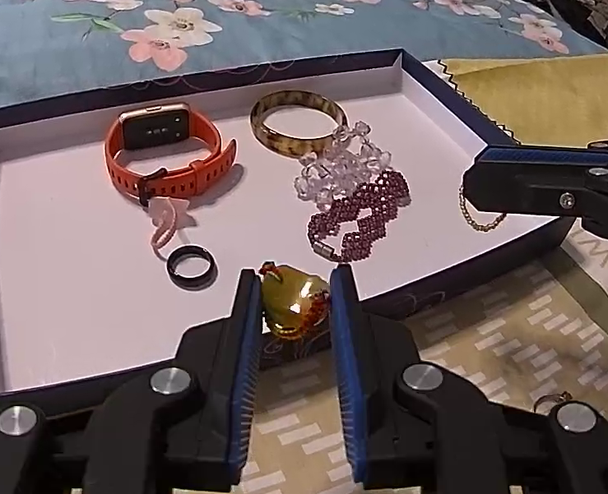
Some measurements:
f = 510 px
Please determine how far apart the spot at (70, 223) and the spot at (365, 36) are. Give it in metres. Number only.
0.490

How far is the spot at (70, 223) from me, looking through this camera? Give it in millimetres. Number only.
243

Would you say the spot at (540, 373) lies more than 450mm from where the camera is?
no

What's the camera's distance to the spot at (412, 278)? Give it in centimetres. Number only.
24.7

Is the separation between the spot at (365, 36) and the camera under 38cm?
no

